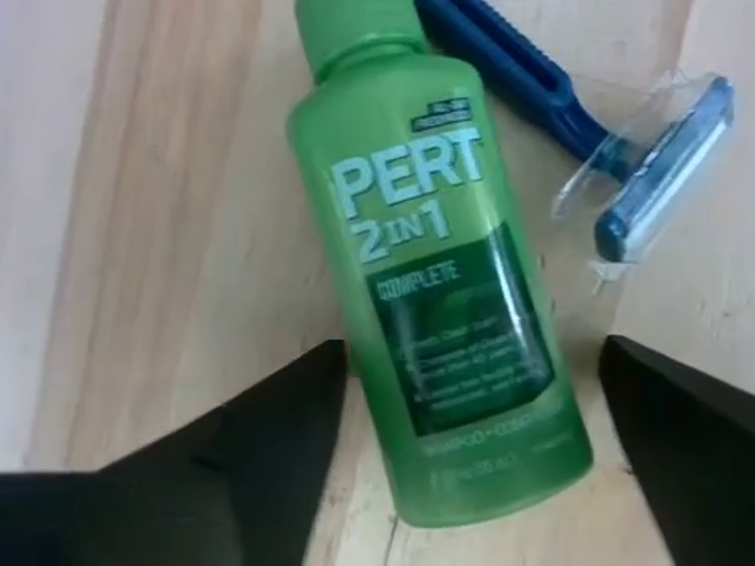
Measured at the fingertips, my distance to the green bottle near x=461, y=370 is 31mm.
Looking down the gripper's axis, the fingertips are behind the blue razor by 15mm.
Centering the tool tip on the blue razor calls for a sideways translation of 5mm to the left.
